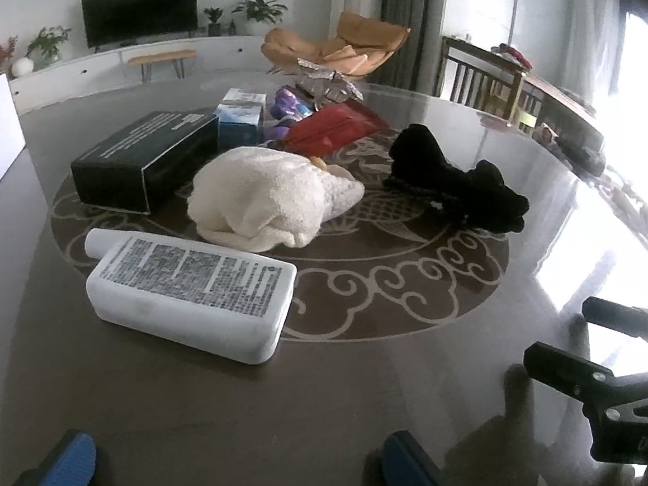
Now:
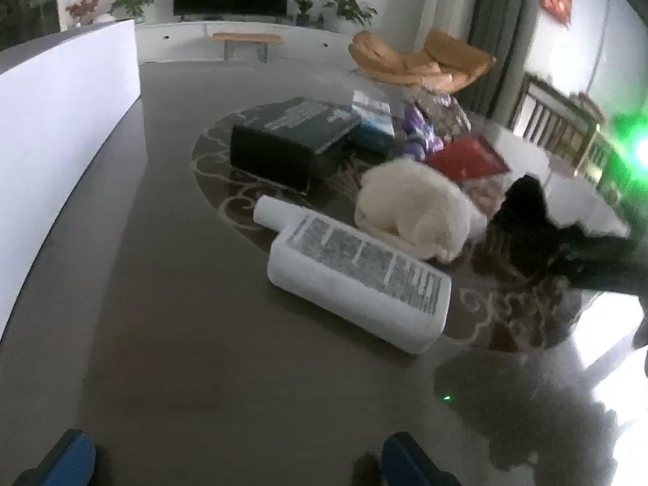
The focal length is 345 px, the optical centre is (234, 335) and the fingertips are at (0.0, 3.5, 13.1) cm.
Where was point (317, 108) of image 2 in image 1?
[167, 119]
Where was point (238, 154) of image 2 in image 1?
[81, 190]
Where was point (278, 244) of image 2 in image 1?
[92, 277]
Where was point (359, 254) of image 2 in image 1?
[180, 267]
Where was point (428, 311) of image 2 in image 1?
[256, 313]
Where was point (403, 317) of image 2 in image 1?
[224, 327]
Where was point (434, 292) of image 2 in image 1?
[268, 288]
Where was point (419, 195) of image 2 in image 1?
[241, 182]
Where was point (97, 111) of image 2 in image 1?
out of view
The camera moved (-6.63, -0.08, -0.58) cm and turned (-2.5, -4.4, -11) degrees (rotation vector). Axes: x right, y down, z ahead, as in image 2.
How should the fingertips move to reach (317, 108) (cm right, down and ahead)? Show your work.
Match in image 1: (167, 119)
Lens distortion: too large to triangulate
Depth by eye ≈ 22.2 cm
Right of the camera ≈ 6.5 cm
Down from the camera ≈ -17.8 cm
Offset = (right, down, depth) - fingertips = (6.5, -17.8, 22.2) - (0.0, 3.5, 13.1) = (6.5, -21.3, 9.1) cm
Between the fingers? no
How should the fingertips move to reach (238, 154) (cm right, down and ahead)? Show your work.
Match in image 1: (81, 190)
Lens distortion: too large to triangulate
Depth by eye ≈ 20.9 cm
Right of the camera ≈ 0.3 cm
Down from the camera ≈ -12.1 cm
Offset = (right, down, depth) - fingertips = (0.3, -12.1, 20.9) - (0.0, 3.5, 13.1) = (0.3, -15.6, 7.8) cm
Between the fingers? no
